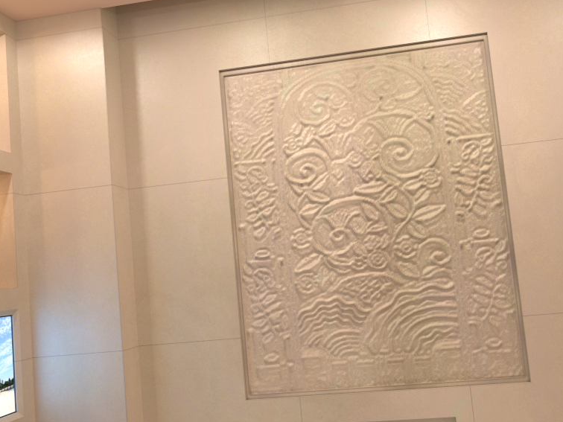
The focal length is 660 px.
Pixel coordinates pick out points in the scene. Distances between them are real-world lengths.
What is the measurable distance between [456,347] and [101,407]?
1360mm

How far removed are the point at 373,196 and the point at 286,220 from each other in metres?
0.36

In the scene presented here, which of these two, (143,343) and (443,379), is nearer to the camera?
(443,379)

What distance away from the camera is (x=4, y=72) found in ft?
8.62

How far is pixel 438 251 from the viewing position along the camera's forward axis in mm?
2523

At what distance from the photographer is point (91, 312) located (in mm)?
2558

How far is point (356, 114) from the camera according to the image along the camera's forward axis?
2617 mm

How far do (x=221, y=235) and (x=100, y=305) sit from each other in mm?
535

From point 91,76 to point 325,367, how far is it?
4.83ft

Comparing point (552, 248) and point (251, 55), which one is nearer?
point (552, 248)

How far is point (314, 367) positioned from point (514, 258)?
2.83 feet

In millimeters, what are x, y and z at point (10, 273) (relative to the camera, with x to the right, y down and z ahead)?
(-1037, 240, 2551)

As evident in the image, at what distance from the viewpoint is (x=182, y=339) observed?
2642mm

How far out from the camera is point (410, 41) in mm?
2577

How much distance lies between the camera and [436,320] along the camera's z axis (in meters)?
2.50

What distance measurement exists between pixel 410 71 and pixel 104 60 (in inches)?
47.8

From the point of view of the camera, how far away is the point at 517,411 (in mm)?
2394

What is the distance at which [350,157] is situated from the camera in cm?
261

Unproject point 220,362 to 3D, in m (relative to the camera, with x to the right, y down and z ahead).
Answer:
(-0.24, 0.60, 2.61)

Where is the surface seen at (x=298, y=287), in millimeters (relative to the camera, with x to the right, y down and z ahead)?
(66, 302, 2599)

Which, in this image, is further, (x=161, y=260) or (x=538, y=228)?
(x=161, y=260)
